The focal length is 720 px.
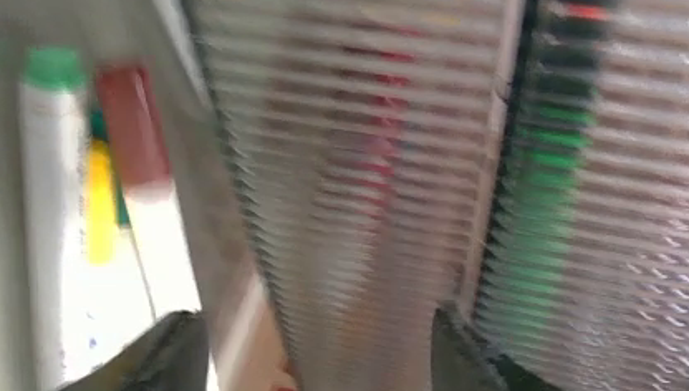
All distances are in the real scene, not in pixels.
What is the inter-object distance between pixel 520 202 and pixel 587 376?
0.060m

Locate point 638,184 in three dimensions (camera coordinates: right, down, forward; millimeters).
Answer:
(44, -1, 110)

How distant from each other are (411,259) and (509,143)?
41 millimetres

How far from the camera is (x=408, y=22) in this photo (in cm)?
10.0

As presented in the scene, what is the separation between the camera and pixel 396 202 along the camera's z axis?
0.132 metres

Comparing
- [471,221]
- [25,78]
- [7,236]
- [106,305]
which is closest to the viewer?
[471,221]

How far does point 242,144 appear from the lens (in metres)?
0.133

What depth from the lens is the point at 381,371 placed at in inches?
7.76

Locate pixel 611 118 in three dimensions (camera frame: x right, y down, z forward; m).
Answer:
(0.037, -0.010, 0.102)

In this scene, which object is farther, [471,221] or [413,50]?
[471,221]

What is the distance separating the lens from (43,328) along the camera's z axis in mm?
172

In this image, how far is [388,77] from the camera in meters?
0.109

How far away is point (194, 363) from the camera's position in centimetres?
12.7

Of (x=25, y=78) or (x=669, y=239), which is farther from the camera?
(x=25, y=78)

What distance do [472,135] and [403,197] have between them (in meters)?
0.022

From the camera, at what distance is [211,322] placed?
299 millimetres

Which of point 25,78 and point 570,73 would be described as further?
point 25,78

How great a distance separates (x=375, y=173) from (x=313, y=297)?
57mm

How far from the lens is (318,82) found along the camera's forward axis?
114 millimetres

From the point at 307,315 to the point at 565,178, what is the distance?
0.091 m

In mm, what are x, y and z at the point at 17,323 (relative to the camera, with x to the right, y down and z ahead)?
(-82, 33, 178)

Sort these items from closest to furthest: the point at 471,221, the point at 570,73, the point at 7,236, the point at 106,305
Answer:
1. the point at 570,73
2. the point at 471,221
3. the point at 7,236
4. the point at 106,305
